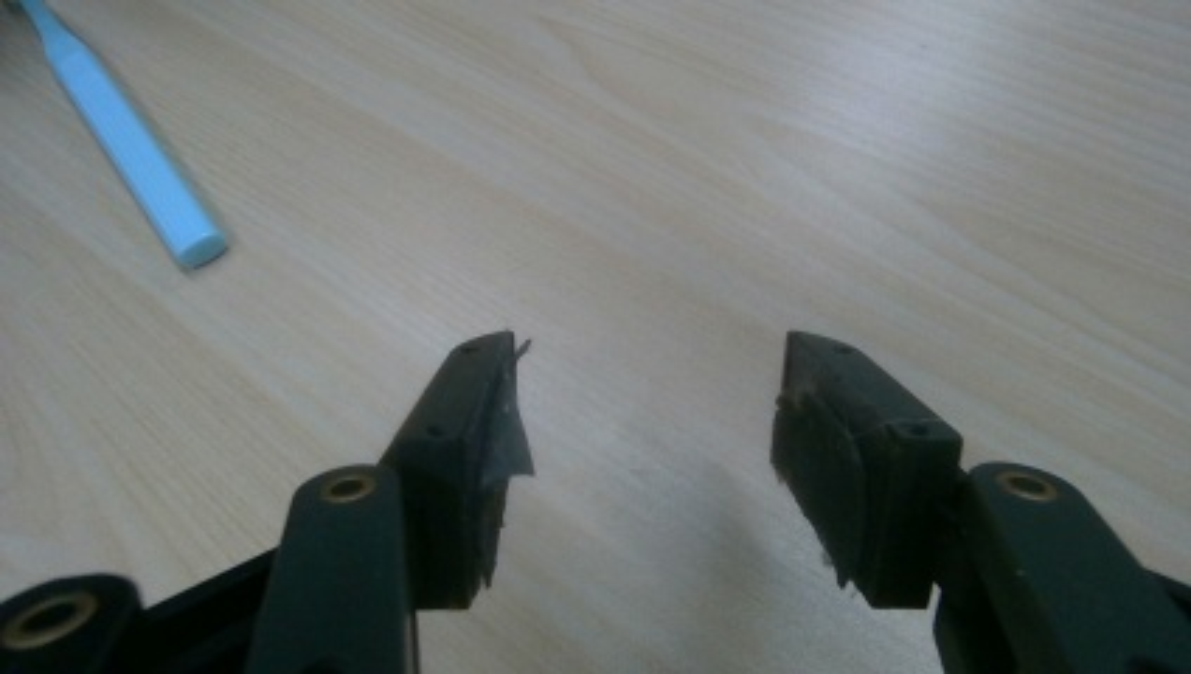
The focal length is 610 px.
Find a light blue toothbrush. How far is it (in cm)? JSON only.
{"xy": [192, 237], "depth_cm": 16.0}
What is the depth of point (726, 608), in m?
0.124
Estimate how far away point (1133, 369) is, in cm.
15.0
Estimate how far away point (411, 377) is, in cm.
14.8
